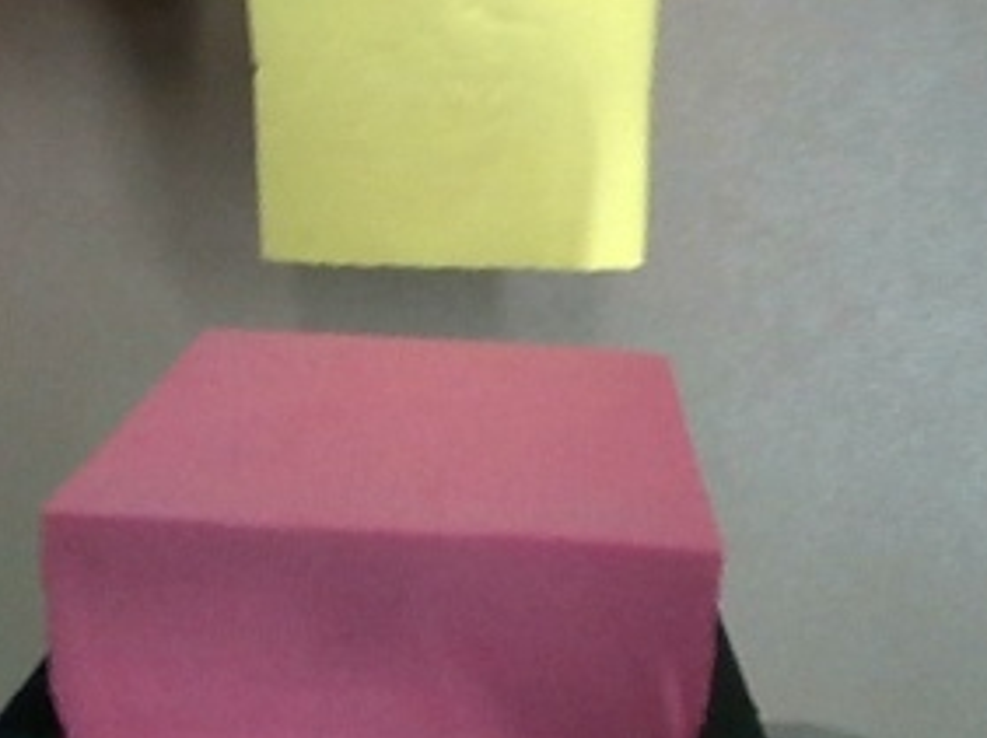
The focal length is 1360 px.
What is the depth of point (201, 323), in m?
0.27
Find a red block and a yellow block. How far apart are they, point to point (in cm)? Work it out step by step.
Red block: at (383, 638), depth ≈ 11.7 cm
Yellow block: at (446, 50), depth ≈ 19.3 cm
Gap across the image ≈ 5.8 cm
Depth gap = 19.3 - 11.7 = 7.6 cm
Distance = √(gap across the image² + depth gap²) = √(5.8² + 7.6²) = 9.6 cm
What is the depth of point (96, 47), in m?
0.26
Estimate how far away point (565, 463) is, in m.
0.13
